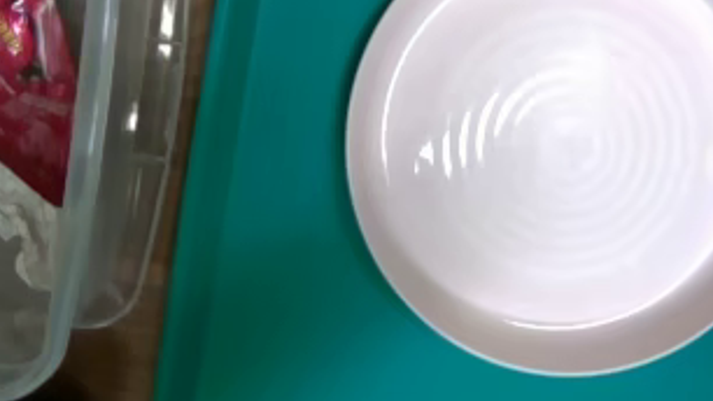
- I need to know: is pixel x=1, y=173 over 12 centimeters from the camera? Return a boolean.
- true
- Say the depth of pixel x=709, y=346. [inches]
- about 13.0 inches
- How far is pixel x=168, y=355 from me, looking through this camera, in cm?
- about 31.5 centimeters
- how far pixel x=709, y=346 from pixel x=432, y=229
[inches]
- about 5.4 inches
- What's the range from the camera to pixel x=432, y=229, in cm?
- about 31.3 centimeters
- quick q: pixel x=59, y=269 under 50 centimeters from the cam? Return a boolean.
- true
